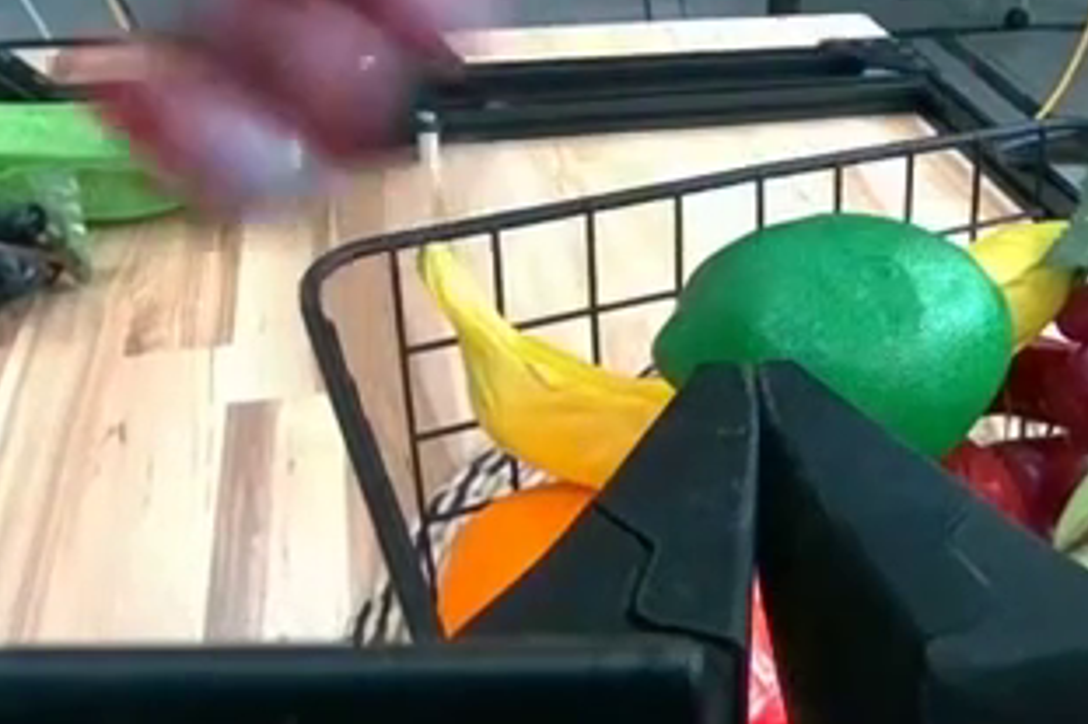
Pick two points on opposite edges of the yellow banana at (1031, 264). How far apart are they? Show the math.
Actual size ≈ 2.9 cm
Edge pixels: (1013, 226), (1056, 318)
Size in pixels = √((1056 - 1013)² + (318 - 226)²) = 102 px
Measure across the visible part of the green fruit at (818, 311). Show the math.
Actual size ≈ 7.4 cm
Edge pixels: (691, 277), (1005, 363)
Size in pixels = √((1005 - 691)² + (363 - 277)²) = 326 px
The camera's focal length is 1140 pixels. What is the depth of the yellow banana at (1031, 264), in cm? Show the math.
Depth = focal length × actual size / size in pixels = 1140 × 2.9 / 102 = 32.4 cm
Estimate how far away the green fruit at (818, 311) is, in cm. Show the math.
Depth = focal length × actual size / size in pixels = 1140 × 7.4 / 326 = 25.9 cm
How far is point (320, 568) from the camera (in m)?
0.369
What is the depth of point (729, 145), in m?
0.653
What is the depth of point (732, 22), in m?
0.805
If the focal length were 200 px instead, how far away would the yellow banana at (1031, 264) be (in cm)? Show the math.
Depth = focal length × actual size / size in pixels = 200 × 2.9 / 102 = 5.7 cm
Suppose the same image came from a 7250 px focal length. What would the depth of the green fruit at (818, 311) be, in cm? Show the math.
Depth = focal length × actual size / size in pixels = 7250 × 7.4 / 326 = 164.6 cm
